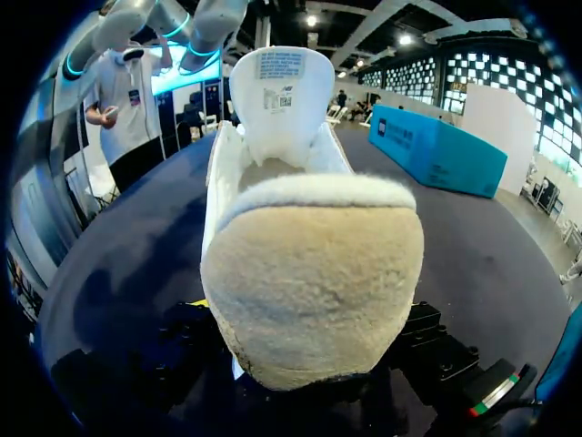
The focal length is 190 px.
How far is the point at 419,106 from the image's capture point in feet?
16.39

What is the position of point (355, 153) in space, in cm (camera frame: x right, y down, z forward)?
(13.1, -18.0, 45.6)

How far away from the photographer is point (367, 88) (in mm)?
5243

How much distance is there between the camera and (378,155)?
0.47 meters

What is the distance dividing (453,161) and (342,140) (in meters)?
0.37

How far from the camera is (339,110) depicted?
4.21 metres

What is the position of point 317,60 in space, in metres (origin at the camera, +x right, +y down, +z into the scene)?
(0.010, -0.115, 0.098)

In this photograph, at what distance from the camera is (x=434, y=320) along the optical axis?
63mm

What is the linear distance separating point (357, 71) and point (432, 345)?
8047 mm

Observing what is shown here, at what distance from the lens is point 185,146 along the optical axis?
2.79 metres

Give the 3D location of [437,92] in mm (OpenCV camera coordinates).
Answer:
(4746, -4648, 4300)

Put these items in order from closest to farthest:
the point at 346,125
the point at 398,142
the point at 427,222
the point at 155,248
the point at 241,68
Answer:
the point at 241,68 → the point at 155,248 → the point at 427,222 → the point at 398,142 → the point at 346,125

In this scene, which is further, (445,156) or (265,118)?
(445,156)

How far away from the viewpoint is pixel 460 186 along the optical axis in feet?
1.05

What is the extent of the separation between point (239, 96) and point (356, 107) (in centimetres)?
677.0

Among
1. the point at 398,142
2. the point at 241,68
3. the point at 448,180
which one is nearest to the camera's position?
the point at 241,68

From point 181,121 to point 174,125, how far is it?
15.67 inches

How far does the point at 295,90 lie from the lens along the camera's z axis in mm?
119

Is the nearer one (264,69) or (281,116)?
(264,69)

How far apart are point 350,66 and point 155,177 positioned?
7.83 m

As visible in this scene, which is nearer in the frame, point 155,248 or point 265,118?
point 265,118

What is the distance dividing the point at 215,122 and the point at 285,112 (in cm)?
432.1

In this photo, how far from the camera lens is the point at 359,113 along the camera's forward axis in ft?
17.59
